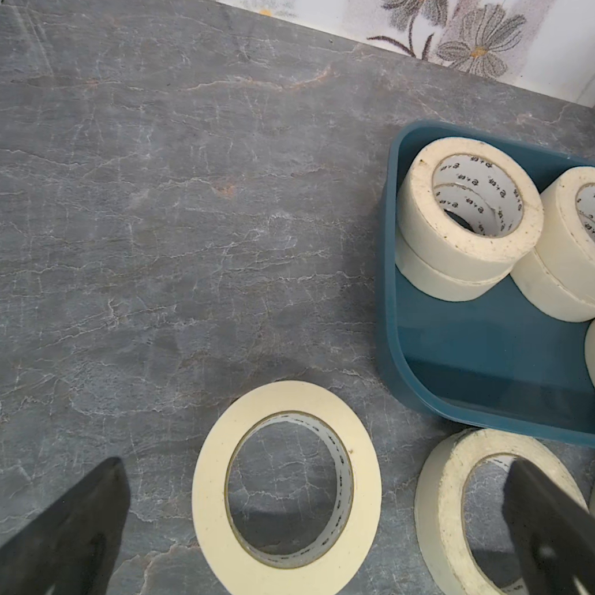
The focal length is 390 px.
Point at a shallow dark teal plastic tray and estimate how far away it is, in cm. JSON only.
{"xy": [481, 362], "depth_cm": 33.4}
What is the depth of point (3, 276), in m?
0.29
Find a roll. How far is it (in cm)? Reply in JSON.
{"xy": [273, 581], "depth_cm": 21.2}
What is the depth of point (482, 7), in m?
0.47
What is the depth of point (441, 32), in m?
0.50
